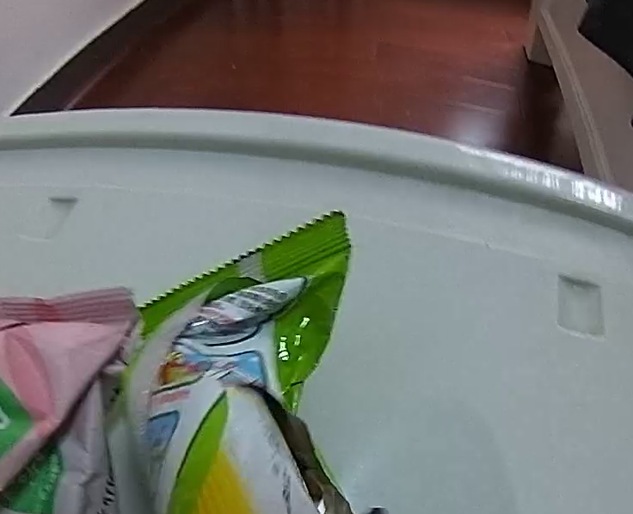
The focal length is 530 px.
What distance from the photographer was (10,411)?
0.329 ft

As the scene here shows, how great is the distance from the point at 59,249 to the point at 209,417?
0.15 meters

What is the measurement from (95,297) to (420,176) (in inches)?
5.89

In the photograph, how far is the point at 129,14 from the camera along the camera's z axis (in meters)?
1.19

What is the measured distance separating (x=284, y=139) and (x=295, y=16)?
4.078 ft

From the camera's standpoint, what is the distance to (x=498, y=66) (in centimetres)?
113.7

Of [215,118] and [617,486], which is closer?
[617,486]

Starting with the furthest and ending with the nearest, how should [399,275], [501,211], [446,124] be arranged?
[446,124] → [501,211] → [399,275]

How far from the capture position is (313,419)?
153mm

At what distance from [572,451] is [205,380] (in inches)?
4.65

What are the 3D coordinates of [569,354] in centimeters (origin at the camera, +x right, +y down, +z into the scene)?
(8.9, 2.9, 16.9)

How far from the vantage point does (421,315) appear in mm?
179

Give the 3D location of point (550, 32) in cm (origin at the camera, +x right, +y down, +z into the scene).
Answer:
(47.3, -49.2, 95.0)

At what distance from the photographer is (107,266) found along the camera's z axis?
0.20 m

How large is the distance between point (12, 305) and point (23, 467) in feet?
0.15

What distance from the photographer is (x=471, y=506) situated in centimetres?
13.4

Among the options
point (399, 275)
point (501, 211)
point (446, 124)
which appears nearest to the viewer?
point (399, 275)

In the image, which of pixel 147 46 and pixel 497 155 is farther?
pixel 147 46

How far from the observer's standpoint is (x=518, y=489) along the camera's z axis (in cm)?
13.7

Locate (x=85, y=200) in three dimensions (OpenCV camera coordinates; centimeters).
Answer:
(-10.4, -3.0, 22.7)

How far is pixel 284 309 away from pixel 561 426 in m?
0.10

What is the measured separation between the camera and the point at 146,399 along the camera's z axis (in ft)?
0.33

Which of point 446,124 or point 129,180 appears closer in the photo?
point 129,180
